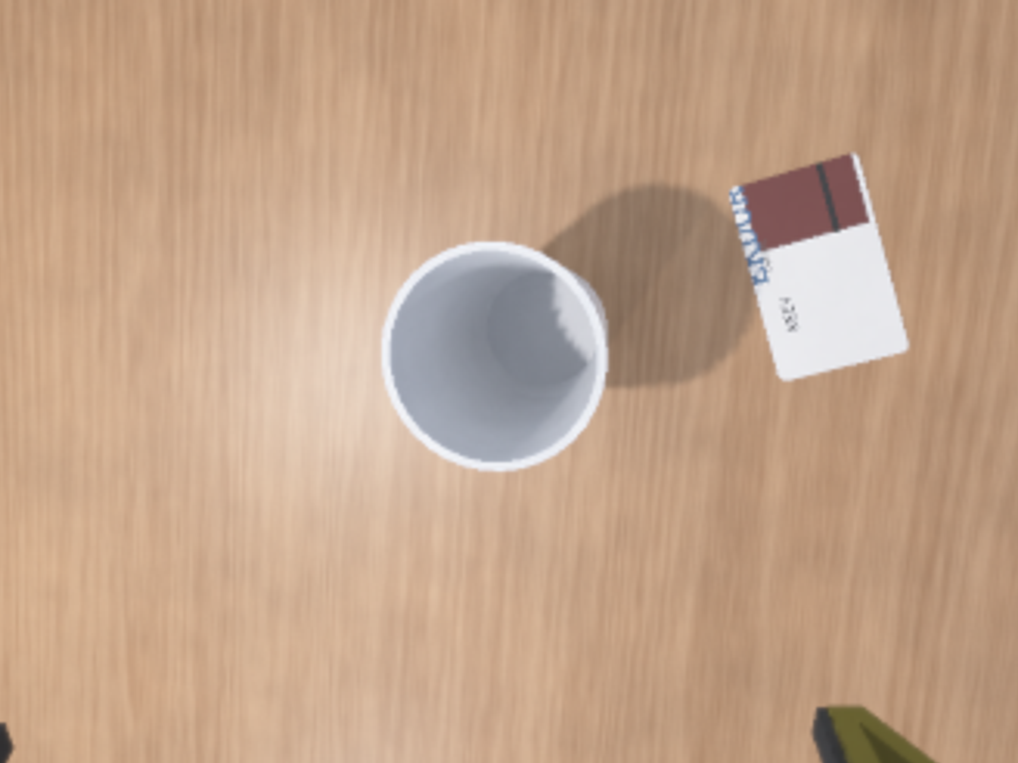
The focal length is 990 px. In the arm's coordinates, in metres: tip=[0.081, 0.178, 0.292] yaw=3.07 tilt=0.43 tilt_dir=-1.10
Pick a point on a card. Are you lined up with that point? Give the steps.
Card: pixel (817, 268)
Where the gripper would land: (649, 351)
Offset right in the image ≈ 0.070 m
Offset up in the image ≈ 0.036 m
Image right, in the arm's axes = (cos(yaw), sin(yaw)) = (cos(3.07), sin(3.07)) = (-0.997, 0.072)
Image up, in the arm's axes = (-sin(yaw), cos(yaw)) = (-0.072, -0.997)
Move = offset right * image right + offset up * image up = 0.070 * (-0.997, 0.072) + 0.036 * (-0.072, -0.997) = (-0.072, -0.031) m
Target = tip + move = (0.081, 0.178) + (-0.072, -0.031) = (0.009, 0.147) m
Distance to move = sqrt((-0.072)^2 + (-0.031)^2) = 0.078 m
Lined up (within 0.02 m)? 0.078 >= 0.02, so no
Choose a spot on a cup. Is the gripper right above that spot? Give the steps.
Cup: pixel (495, 355)
Where the gripper would land: (649, 351)
Offset right in the image ≈ -0.070 m
Offset up in the image ≈ -0.002 m
Image right, in the arm's axes = (cos(yaw), sin(yaw)) = (cos(3.07), sin(3.07)) = (-0.997, 0.072)
Image up, in the arm's axes = (-sin(yaw), cos(yaw)) = (-0.072, -0.997)
Move = offset right * image right + offset up * image up = -0.070 * (-0.997, 0.072) + (-0.002) * (-0.072, -0.997) = (0.070, -0.003) m
Target = tip + move = (0.081, 0.178) + (0.070, -0.003) = (0.151, 0.175) m
Distance to move = sqrt(0.070^2 + (-0.003)^2) = 0.070 m
Lined up (within 0.02 m)? 0.070 >= 0.02, so no
